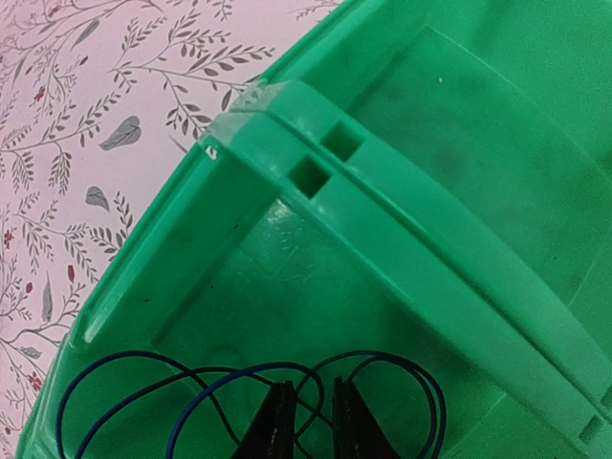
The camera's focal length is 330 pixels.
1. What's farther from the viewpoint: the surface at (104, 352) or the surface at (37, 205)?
The surface at (37, 205).
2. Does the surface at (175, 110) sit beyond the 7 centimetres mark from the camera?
Yes.
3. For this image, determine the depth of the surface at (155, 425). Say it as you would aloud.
Eleven centimetres.
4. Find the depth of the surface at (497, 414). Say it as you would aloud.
Eleven centimetres.
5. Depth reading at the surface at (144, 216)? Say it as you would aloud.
Eleven centimetres.
